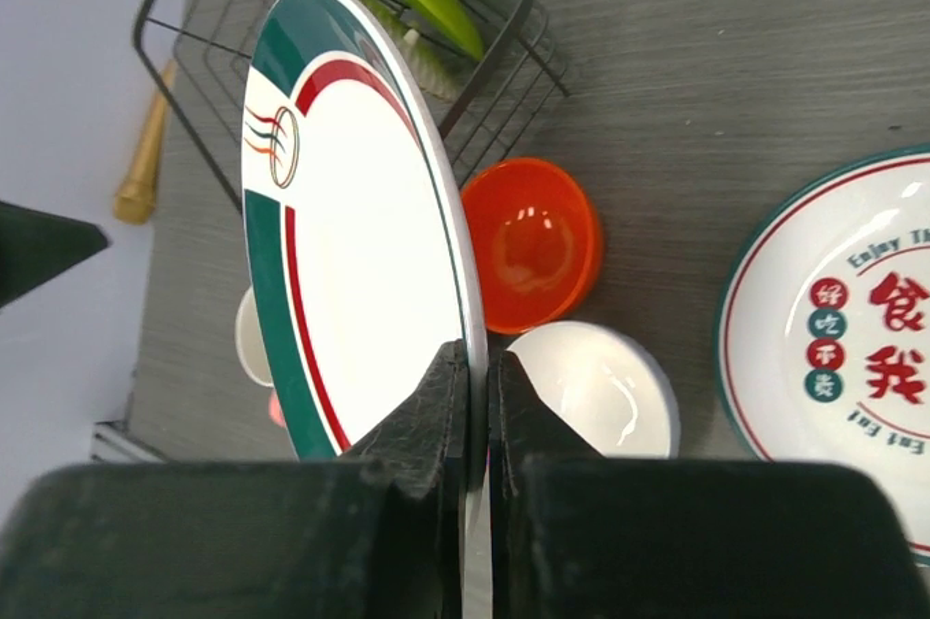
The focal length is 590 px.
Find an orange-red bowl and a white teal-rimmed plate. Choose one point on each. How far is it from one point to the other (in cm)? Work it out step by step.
Orange-red bowl: pixel (533, 222), depth ≈ 40.0 cm
White teal-rimmed plate: pixel (892, 318), depth ≈ 30.3 cm
Difference across the image ≈ 18.8 cm
Depth difference = 40.0 - 30.3 = 9.7 cm
Distance = √(difference across the image² + depth difference²) = √(18.8² + 9.7²) = 21.2 cm
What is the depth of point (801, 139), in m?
0.337
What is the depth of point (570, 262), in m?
0.381
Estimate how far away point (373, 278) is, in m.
0.215
